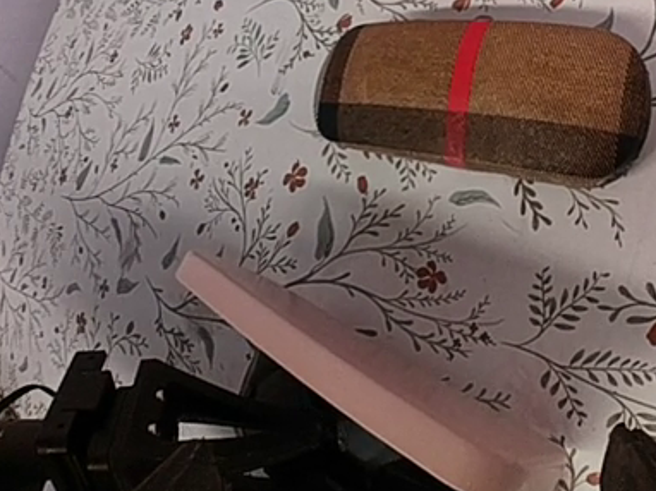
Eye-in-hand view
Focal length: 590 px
Query: If a printed copy of the photo were rotated by 180 degrees once, where would the brown case at (531, 100) be, left or right?
Result: Left.
Query: In the picture, is moving to the brown case at (531, 100) from the centre a move away from or towards the left edge?
Result: Away from.
